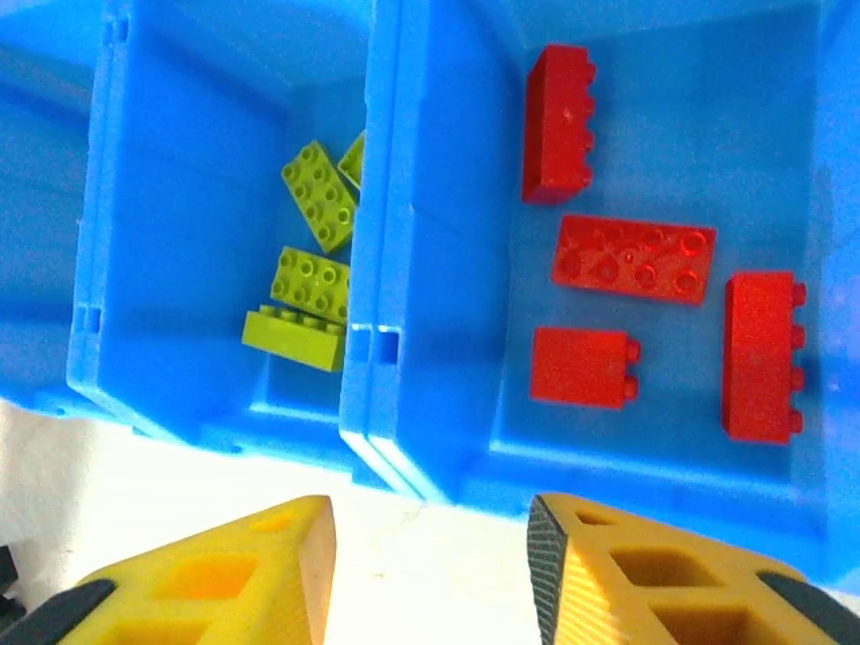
- Quick one: in the image, is the lime green brick located at x=320, y=194 right of the glossy red lego located at x=581, y=366 or left of it?
= left
- Is the glossy red lego located at x=581, y=366 narrow enough to fit between fingers that open to 0.093 m? Reply YES or NO.
= YES
- Where is the glossy red lego located at x=581, y=366 vertically in the frame compared to the lime green brick located at x=320, y=194, up or down?
= down
